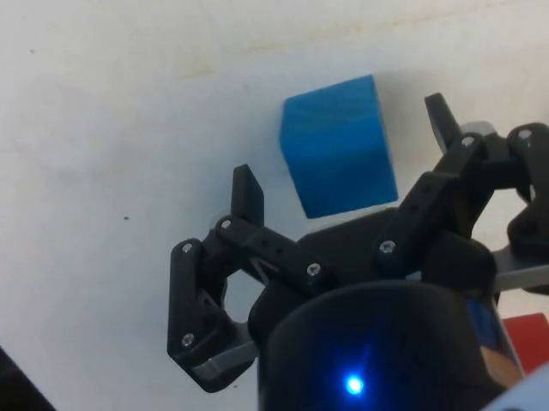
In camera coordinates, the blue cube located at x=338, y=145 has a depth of 24.3 centimetres.
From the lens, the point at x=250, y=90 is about 28.7 centimetres away.
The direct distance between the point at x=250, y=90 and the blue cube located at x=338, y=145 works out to 7.1 centimetres.
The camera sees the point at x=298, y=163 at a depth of 25.0 centimetres.
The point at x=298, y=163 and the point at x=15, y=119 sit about 17.6 centimetres from each other.
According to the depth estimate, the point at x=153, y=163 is 31.8 centimetres from the camera.
